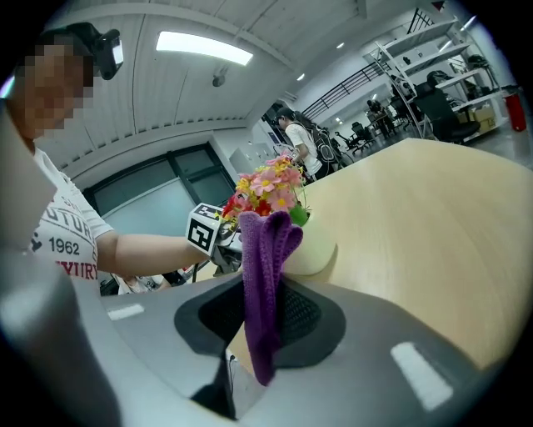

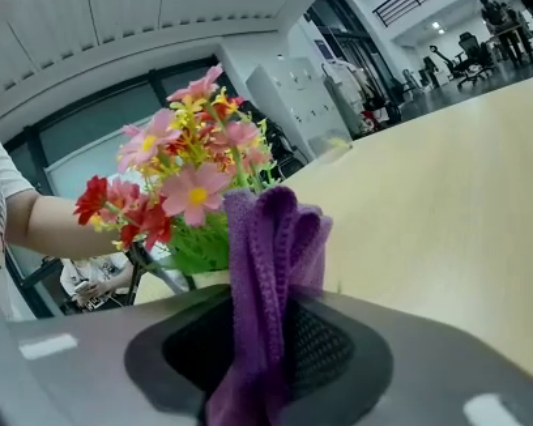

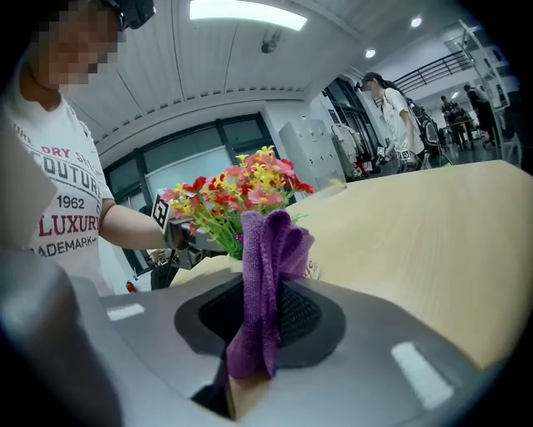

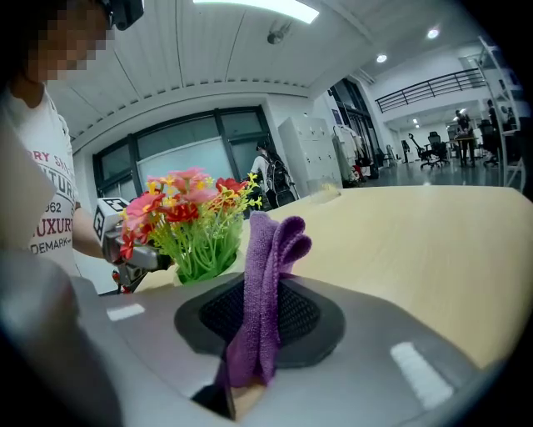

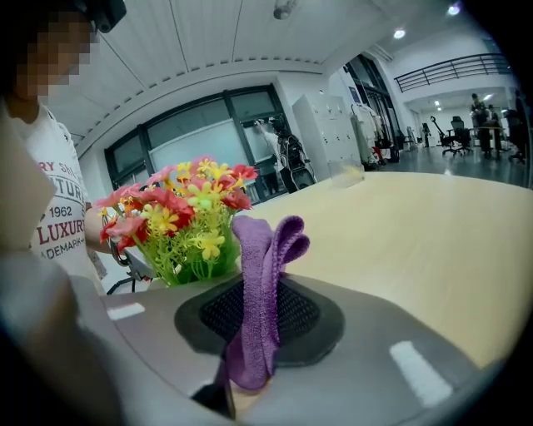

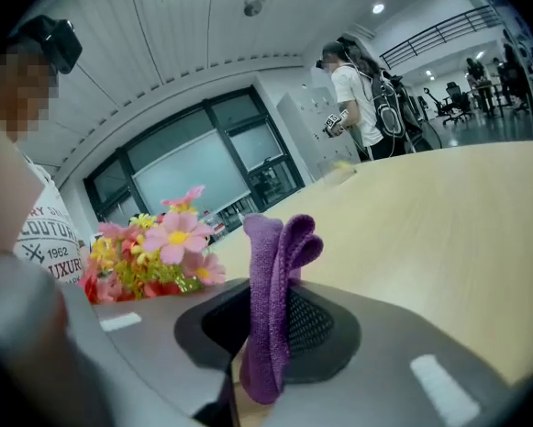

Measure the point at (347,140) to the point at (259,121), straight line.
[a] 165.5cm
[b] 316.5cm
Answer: [a]
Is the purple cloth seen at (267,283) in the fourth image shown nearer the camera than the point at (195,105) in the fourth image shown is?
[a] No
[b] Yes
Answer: [b]
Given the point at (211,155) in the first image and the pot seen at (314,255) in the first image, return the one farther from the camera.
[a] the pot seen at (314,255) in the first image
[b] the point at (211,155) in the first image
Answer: [b]
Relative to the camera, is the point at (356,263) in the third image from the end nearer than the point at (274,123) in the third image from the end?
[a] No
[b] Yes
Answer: [b]
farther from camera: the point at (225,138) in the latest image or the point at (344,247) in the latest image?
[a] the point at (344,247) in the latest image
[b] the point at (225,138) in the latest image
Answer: [b]
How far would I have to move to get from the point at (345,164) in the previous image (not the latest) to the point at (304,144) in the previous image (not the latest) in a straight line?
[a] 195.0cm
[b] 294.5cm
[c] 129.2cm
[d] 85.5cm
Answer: [a]
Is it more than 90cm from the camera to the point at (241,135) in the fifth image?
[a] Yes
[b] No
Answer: [a]
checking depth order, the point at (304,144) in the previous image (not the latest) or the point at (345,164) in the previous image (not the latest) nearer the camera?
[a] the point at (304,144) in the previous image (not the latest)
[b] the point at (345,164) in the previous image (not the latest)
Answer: [b]
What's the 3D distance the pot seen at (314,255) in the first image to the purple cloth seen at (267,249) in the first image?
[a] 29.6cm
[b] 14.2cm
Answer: [b]
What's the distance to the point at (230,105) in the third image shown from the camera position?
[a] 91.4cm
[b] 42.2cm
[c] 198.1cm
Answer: [c]
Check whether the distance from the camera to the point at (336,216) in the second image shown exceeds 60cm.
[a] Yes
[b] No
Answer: [b]
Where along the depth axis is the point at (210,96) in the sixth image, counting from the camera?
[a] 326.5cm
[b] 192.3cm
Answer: [b]
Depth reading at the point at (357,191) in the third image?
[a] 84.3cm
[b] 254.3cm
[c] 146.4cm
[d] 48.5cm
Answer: [d]
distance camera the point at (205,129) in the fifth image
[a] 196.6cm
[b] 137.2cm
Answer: [a]
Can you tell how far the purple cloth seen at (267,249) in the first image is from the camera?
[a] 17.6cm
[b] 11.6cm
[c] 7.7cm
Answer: [c]
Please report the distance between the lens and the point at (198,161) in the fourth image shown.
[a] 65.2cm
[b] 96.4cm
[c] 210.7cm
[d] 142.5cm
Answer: [c]
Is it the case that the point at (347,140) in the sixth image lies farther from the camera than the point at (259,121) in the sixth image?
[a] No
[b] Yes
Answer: [a]
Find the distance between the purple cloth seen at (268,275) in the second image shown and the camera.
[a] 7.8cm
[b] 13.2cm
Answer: [a]
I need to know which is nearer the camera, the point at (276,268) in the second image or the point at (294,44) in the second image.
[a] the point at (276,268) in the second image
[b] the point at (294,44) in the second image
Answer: [a]
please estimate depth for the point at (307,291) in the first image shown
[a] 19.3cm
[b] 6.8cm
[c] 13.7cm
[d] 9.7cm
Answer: [b]
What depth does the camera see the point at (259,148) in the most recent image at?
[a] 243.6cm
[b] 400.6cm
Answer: [a]
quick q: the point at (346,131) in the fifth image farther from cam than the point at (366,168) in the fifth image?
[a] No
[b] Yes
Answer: [a]
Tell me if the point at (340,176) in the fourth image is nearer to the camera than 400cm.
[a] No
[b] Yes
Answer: [b]
